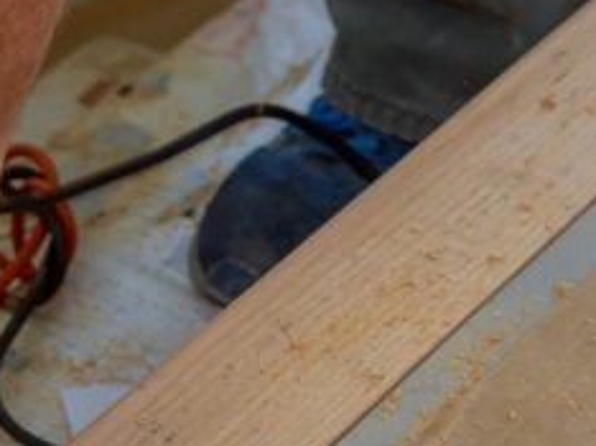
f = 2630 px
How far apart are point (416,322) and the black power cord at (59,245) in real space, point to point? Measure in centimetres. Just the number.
41
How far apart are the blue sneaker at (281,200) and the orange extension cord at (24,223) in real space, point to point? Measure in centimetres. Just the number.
18
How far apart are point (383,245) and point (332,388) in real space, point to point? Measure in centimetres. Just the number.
11
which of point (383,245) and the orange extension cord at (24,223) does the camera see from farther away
orange extension cord at (24,223)
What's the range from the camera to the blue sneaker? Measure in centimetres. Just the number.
178
